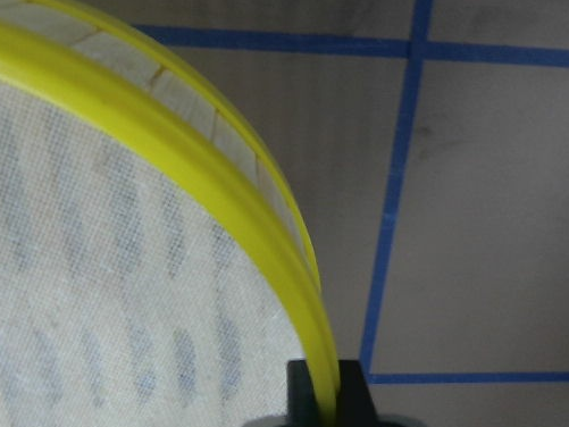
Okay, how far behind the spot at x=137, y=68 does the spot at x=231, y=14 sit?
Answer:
6.2 inches
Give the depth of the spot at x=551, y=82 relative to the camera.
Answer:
11.9 inches
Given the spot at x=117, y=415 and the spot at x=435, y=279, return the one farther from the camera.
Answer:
the spot at x=435, y=279
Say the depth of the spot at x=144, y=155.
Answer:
3.9 inches
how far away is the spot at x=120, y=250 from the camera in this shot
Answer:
6.1 inches
